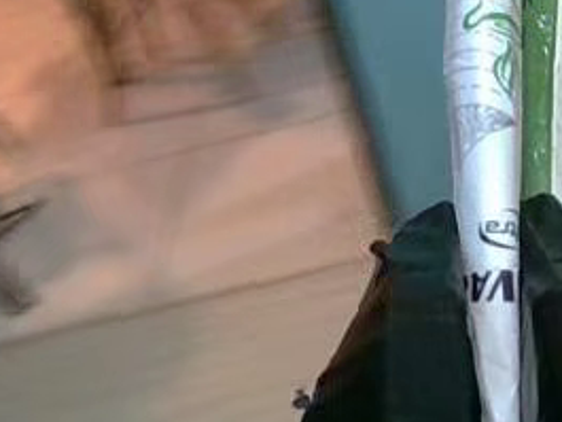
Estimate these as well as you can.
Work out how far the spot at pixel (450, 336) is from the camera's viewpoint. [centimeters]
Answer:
7.2 cm
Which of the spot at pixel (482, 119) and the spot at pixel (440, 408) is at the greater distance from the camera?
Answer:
The spot at pixel (482, 119)
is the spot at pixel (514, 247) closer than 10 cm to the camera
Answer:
Yes
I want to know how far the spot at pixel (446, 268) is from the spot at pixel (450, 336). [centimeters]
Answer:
1.0 cm
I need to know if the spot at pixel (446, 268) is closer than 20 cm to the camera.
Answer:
Yes
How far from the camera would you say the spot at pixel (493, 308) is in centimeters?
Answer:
8.1 cm
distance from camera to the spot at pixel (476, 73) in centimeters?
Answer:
9.2 cm
